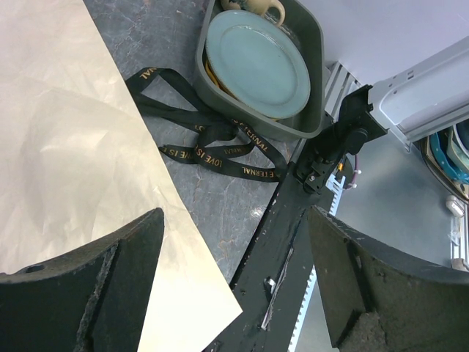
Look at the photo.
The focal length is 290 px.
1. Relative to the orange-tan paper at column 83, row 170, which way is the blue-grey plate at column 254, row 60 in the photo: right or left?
Right.
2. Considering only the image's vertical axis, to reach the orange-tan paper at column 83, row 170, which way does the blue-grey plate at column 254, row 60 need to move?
Down.
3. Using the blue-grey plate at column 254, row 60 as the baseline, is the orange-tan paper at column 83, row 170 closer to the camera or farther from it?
Closer.
